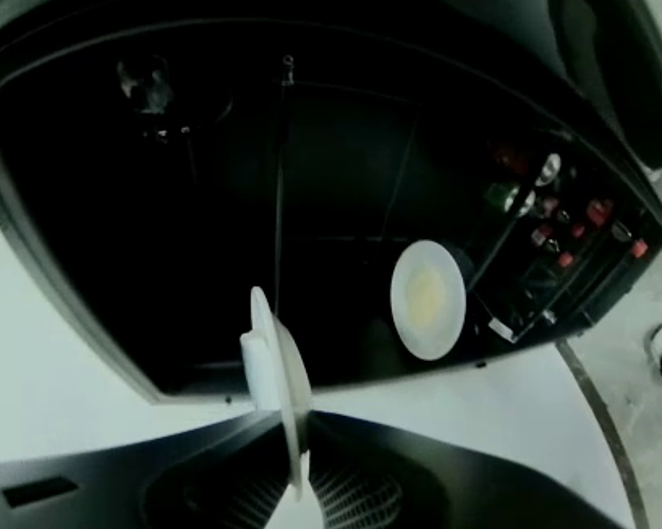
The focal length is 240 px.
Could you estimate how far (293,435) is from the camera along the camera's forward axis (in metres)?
0.086

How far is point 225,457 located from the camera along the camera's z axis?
0.053 meters

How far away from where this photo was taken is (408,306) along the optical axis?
1.130ft

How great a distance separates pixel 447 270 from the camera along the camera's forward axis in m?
0.276

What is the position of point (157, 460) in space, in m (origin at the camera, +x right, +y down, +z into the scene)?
(-0.046, 0.052, 0.044)

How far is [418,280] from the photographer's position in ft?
1.071

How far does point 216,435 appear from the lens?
0.063 meters

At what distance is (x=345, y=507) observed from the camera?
0.066 meters

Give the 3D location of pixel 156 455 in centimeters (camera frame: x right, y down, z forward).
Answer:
(-4.8, 5.2, 4.5)

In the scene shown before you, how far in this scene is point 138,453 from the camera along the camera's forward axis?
0.142 ft

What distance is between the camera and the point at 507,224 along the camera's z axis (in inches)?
8.57
